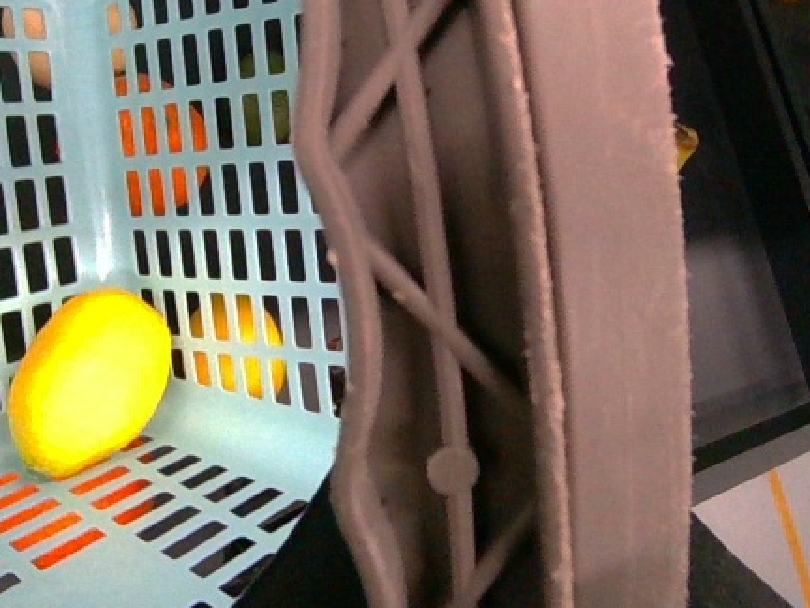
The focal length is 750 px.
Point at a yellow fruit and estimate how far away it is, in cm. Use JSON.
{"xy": [92, 378], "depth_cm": 29.1}
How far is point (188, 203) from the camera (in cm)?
33.2
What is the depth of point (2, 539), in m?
0.259
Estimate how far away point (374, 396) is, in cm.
7.2
